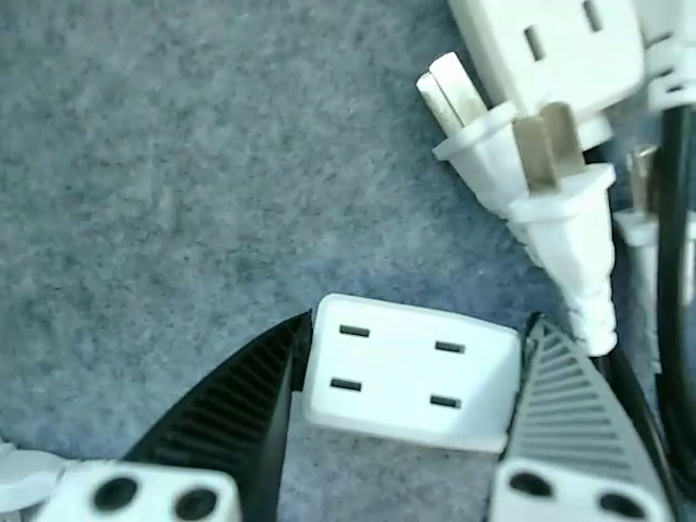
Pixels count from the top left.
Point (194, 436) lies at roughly 9 cm from the camera.
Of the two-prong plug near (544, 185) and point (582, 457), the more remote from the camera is the two-prong plug near (544, 185).
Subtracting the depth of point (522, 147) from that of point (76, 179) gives 3 cm.
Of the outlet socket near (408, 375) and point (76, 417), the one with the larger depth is point (76, 417).
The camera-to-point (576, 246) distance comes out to 10 cm.
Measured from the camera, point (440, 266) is 13 cm away.
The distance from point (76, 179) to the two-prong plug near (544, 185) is 12 cm.
